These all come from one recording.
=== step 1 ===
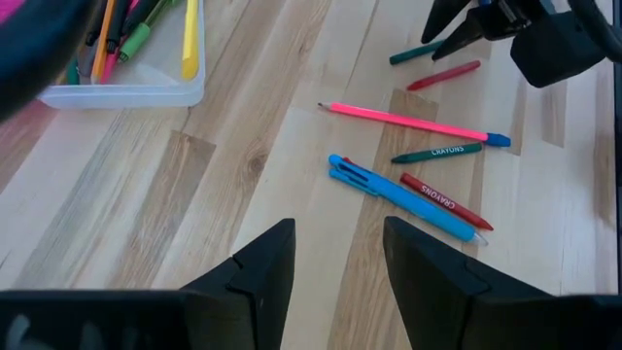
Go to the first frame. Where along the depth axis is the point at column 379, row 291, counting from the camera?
242 mm.

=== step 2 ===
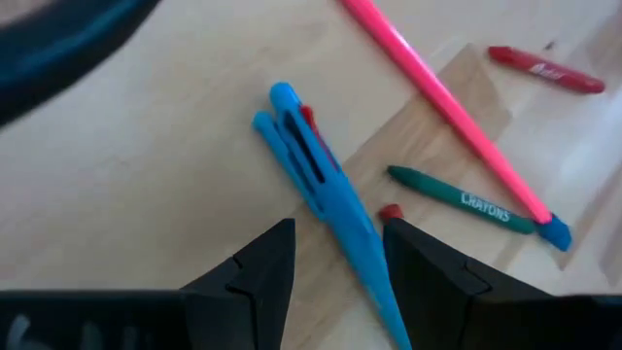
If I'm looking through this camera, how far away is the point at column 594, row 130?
184 mm.

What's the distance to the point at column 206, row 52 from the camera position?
105 mm.

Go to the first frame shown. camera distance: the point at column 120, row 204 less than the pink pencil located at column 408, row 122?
Yes.

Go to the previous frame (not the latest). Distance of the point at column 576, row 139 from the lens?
310 mm.

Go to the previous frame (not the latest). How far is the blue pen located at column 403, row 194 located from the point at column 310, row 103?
115 mm.

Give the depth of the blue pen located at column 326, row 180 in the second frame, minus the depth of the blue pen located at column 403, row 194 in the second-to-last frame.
-149 mm.

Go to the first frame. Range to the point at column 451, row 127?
290 mm.

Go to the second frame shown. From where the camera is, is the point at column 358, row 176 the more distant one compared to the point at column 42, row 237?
Yes.

